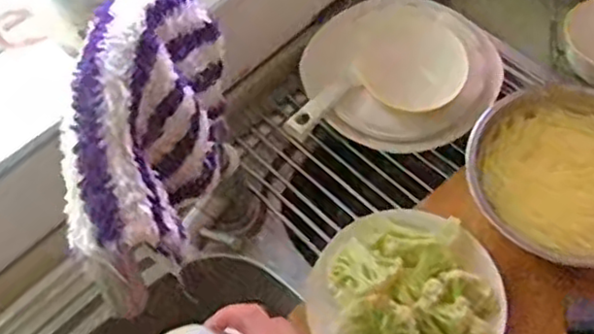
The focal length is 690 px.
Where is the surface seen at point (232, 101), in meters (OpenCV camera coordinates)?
(-0.073, -0.075, 0.791)

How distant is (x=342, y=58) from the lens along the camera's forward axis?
2.468ft

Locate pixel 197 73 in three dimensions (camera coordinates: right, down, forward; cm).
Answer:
(-7.0, -6.6, 49.0)

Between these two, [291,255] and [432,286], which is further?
[291,255]

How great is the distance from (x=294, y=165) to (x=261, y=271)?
4.65 inches

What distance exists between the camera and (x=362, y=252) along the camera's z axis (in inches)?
24.67

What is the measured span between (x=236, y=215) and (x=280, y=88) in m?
0.163

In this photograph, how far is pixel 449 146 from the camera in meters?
0.744

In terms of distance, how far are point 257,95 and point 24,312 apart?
0.332 m

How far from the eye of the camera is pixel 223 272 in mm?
756

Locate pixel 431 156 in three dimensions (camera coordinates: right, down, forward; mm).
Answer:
(148, -11, 754)

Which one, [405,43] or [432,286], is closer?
[432,286]

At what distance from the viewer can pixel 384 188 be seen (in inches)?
29.12

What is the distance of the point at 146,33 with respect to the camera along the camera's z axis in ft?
1.298

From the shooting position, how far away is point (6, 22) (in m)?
0.639

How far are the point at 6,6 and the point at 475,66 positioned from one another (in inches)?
18.29

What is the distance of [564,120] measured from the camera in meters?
0.710

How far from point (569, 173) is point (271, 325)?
35.5 cm

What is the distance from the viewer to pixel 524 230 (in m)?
0.633

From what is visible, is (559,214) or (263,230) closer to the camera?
(559,214)
